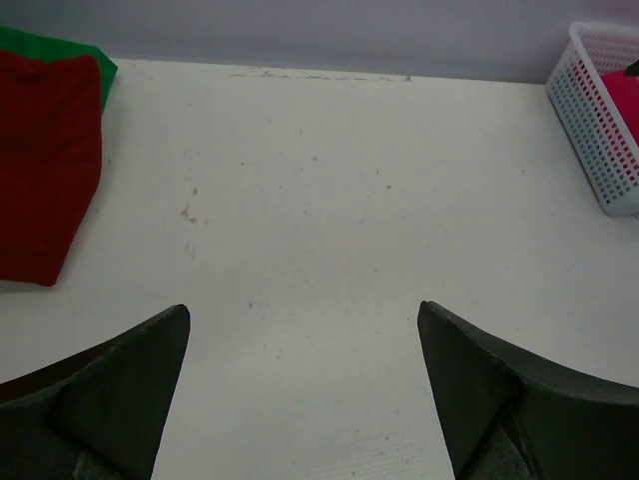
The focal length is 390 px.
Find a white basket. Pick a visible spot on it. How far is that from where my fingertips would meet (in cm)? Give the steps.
Where the fingertips would meet: pixel (304, 307), depth: about 14.8 cm
White basket: pixel (600, 49), depth: about 68.2 cm
Ahead = object depth - fingertip depth = 68.2 - 14.8 = 53.4 cm
Right of the fingertips: about 49.5 cm
Down from the fingertips: about -36.7 cm
Distance = sqrt(ahead^2 + right^2 + down^2) = sqrt(53.4^2 + 49.5^2 + (-36.7)^2) = 81.5 cm
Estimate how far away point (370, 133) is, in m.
0.57
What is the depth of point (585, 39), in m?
0.66
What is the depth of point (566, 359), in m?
0.51
